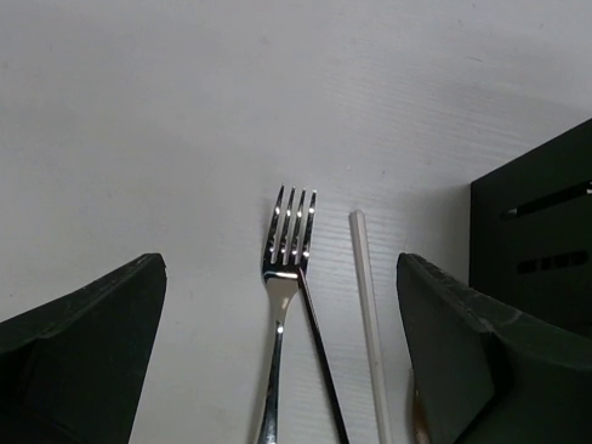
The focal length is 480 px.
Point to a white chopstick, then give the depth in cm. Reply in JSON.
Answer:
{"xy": [371, 340], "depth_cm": 27.6}

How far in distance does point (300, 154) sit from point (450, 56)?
0.134 meters

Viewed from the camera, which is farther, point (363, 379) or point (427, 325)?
point (363, 379)

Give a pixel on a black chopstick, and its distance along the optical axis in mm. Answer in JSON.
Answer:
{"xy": [333, 400], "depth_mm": 265}

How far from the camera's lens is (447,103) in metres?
0.321

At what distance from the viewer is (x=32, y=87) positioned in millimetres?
274

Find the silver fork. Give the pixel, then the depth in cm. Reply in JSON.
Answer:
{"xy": [282, 316], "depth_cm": 27.1}

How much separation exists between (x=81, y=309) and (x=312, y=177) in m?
0.208

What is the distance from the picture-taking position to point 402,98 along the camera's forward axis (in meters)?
0.315

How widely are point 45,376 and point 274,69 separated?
0.843 ft

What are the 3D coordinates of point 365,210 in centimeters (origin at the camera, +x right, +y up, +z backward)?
(4.3, 0.7, -29.4)

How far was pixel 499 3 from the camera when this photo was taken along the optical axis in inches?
13.65

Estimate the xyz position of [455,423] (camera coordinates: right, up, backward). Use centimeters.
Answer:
(3.2, -4.1, -9.6)

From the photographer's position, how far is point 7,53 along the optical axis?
0.275 metres

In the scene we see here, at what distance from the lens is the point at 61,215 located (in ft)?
0.859

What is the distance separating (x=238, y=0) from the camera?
1.015ft

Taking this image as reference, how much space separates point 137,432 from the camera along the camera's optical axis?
24.7cm

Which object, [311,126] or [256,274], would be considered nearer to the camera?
[256,274]

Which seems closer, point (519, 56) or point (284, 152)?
point (284, 152)

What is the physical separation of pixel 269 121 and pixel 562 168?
164 mm
